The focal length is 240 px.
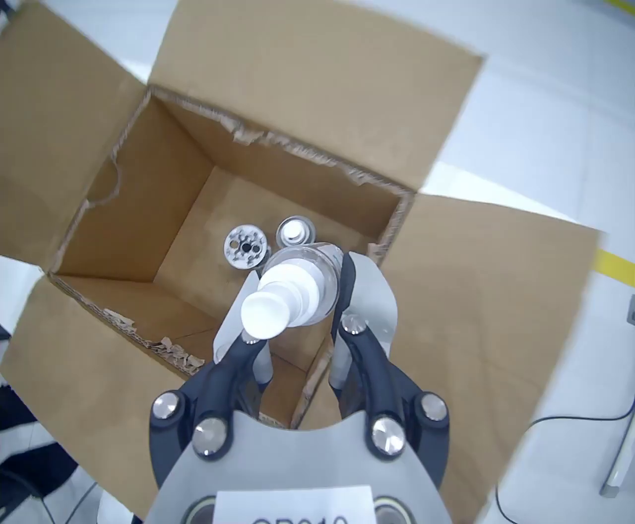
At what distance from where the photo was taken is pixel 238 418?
6.3 cm

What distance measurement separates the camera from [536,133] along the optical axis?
1.183ft

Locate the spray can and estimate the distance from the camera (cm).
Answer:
(296, 230), 25.9 cm

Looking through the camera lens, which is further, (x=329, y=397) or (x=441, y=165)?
(x=441, y=165)

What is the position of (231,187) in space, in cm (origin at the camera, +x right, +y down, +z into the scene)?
(-12.6, -12.0, 39.2)

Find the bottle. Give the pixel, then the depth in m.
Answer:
[302,283], 0.096 m

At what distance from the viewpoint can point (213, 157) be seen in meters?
0.355

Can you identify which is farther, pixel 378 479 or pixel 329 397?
pixel 329 397

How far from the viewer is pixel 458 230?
0.603 feet

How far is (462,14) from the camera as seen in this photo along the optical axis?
0.405 metres

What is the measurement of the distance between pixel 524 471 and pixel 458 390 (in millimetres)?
341

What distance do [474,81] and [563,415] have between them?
1.525ft

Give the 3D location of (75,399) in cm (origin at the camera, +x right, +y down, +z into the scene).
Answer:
(-20.9, 12.3, 20.5)

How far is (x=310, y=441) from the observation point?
5.7 cm

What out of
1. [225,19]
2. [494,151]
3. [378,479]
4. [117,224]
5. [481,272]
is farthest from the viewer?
[494,151]

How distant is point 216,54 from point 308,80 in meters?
0.100

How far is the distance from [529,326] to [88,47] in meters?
0.445

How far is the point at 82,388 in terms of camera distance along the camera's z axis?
206mm

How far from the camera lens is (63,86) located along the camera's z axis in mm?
203
